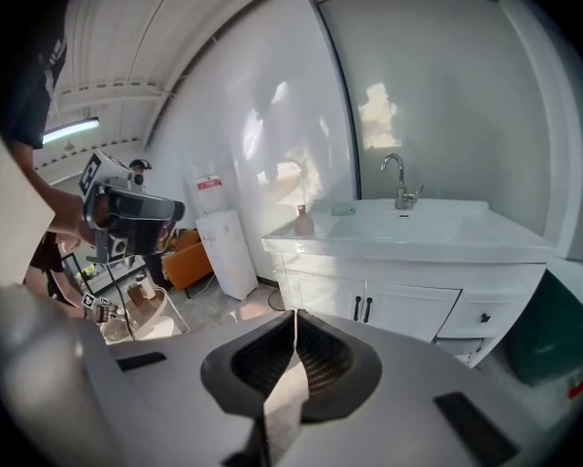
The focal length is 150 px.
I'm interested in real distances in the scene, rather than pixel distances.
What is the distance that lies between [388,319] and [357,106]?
42.65 inches

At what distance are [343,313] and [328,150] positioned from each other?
78.6 centimetres

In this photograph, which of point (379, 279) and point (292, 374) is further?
point (292, 374)

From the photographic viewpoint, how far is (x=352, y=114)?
702 millimetres

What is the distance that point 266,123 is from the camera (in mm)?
844

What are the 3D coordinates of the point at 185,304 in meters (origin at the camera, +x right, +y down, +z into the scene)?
(-1.160, 0.754, 1.314)

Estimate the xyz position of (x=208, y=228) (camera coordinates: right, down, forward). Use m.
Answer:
(-0.683, -0.046, 1.127)

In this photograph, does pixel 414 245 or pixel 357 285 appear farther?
pixel 357 285

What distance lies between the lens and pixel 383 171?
733 millimetres

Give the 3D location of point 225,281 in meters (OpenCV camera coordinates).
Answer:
(-0.629, 0.456, 1.309)

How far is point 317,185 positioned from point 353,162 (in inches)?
9.48

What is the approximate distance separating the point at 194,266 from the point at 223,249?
648 millimetres

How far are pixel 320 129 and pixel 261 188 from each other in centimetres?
56.0

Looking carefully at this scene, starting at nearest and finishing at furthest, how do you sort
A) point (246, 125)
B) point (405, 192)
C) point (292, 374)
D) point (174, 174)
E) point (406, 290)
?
1. point (406, 290)
2. point (405, 192)
3. point (292, 374)
4. point (246, 125)
5. point (174, 174)

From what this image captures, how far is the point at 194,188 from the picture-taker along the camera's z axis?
1060 millimetres

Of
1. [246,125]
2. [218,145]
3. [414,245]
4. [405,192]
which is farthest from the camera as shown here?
[218,145]

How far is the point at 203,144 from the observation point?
1.242 m

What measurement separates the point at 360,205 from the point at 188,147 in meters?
1.952

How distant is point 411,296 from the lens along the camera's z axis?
32.4 centimetres

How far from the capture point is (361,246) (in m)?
0.337

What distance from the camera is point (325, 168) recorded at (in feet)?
2.530

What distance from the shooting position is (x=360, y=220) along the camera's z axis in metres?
0.599
